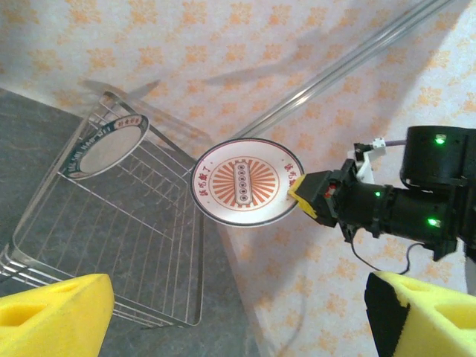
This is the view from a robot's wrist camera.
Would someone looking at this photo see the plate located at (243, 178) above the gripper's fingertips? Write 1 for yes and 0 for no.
1
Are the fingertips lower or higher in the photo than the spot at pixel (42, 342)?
higher
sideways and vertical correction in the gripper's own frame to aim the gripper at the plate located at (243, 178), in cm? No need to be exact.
right 1, then down 13
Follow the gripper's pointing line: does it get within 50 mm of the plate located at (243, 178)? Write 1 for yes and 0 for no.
0
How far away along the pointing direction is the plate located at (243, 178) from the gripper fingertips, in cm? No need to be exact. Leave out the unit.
35
